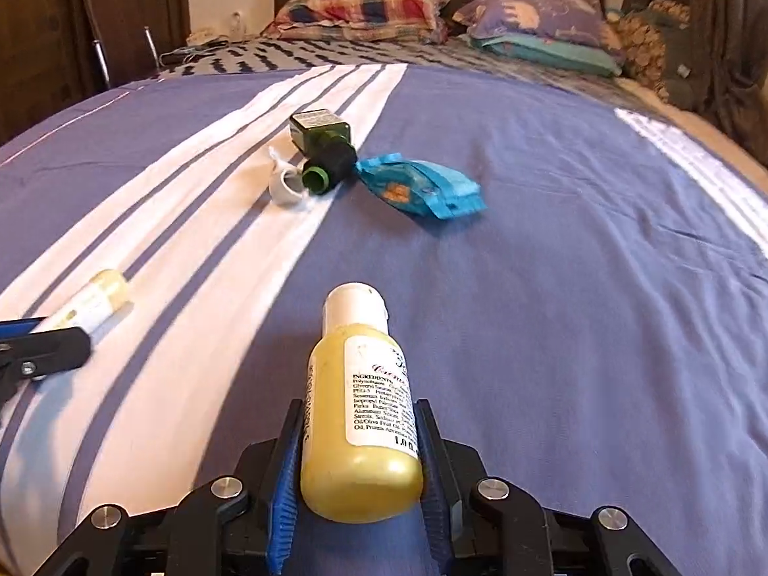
With the blue snack packet at (423, 189) as the fixed target, is the yellow bottle at (361, 468) moved down or up in the image? -> up
Does the yellow bottle at (361, 468) have a width below 0.4 in? -> no
The blue snack packet at (423, 189) doesn't move, so does the yellow bottle at (361, 468) have to travel farther from the camera or closer to the camera to get to it? -> farther
